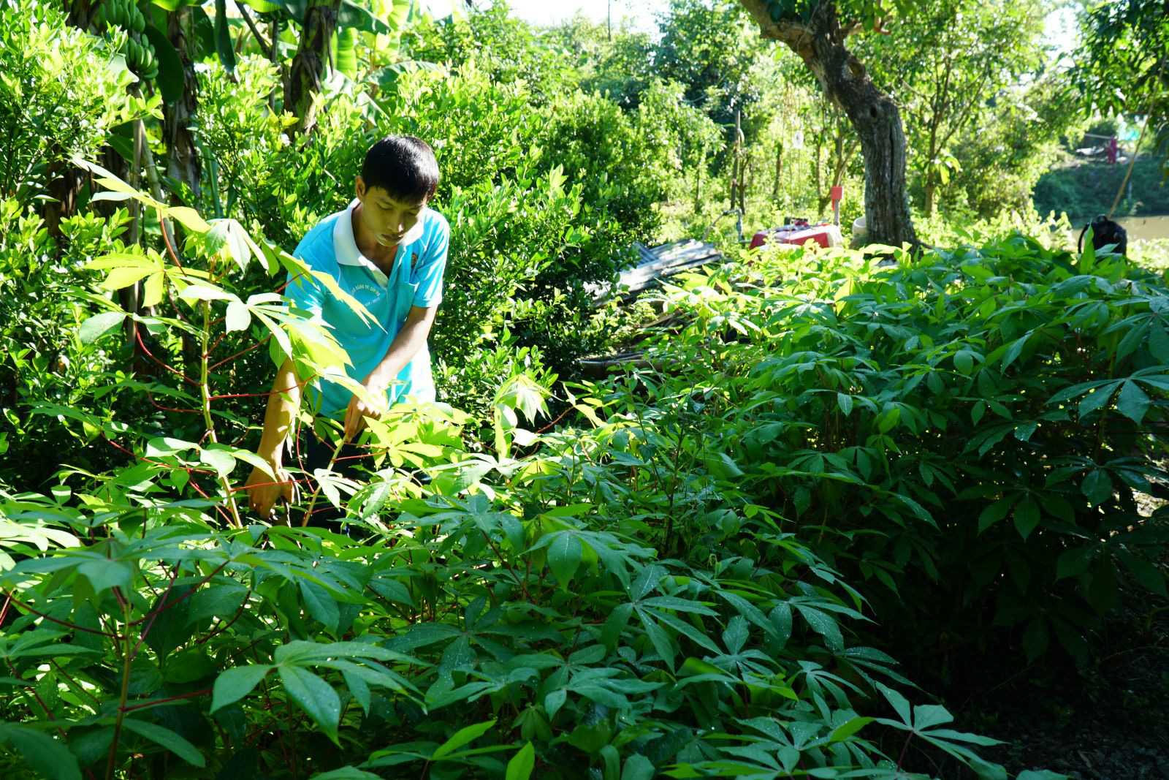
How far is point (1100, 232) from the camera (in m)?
4.699
